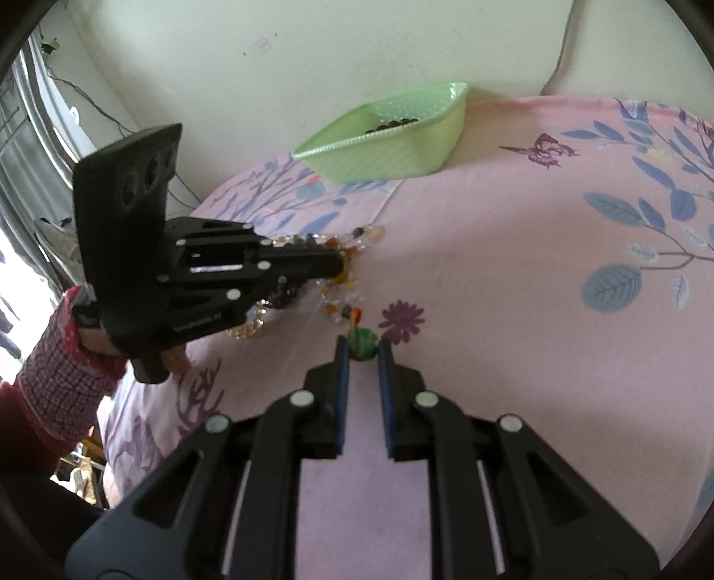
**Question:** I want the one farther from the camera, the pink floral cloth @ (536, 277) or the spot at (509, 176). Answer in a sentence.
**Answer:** Of the pink floral cloth @ (536, 277) and the spot at (509, 176), the more distant from the viewpoint is the spot at (509, 176).

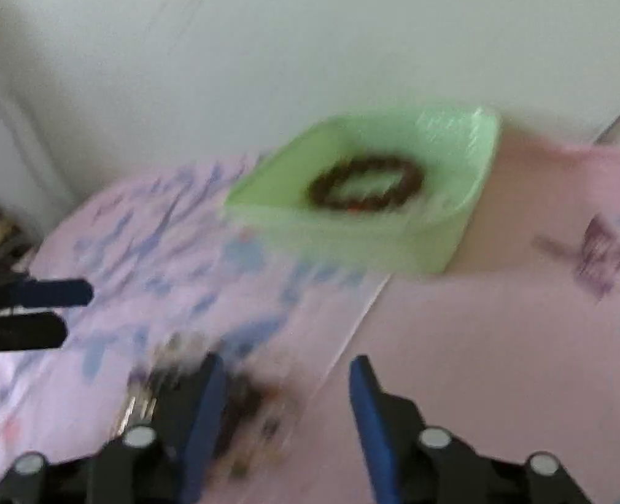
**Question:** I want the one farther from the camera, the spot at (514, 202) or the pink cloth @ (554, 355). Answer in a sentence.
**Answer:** Of the spot at (514, 202) and the pink cloth @ (554, 355), the more distant from the viewpoint is the spot at (514, 202).

